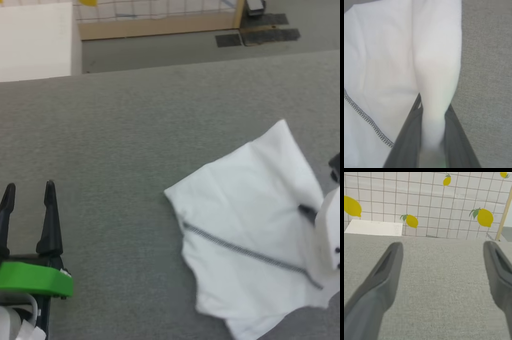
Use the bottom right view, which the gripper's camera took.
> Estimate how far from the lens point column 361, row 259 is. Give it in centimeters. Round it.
Roughly 33 centimeters.
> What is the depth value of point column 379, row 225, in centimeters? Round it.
Roughly 88 centimeters from the viewpoint.
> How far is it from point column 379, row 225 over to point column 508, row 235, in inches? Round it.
Roughly 31 inches.
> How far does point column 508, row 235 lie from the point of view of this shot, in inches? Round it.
Roughly 48 inches.
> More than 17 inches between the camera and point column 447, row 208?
Yes
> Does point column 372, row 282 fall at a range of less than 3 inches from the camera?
No
